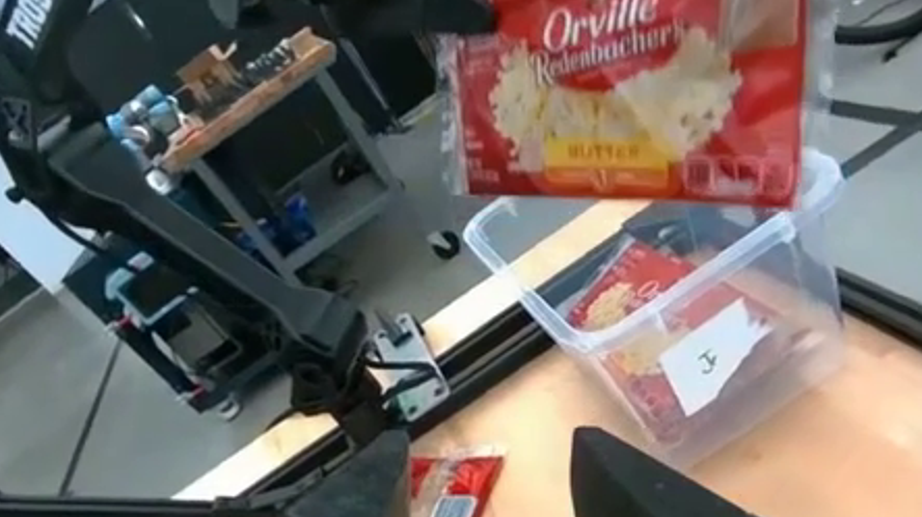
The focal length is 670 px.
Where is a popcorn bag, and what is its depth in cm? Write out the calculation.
Location: (630, 96)
Edge pixels: (447, 85), (812, 85)
Size in pixels = 812 − 447 = 365 px
Actual size ≈ 16.0 cm
Distance = focal length × actual size ÷ size in pixels = 670 × 16.0 ÷ 365 = 29.4 cm
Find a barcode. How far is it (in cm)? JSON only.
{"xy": [453, 511], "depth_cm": 53.6}
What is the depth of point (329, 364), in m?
0.58
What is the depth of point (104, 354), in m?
4.49
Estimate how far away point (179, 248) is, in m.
0.55
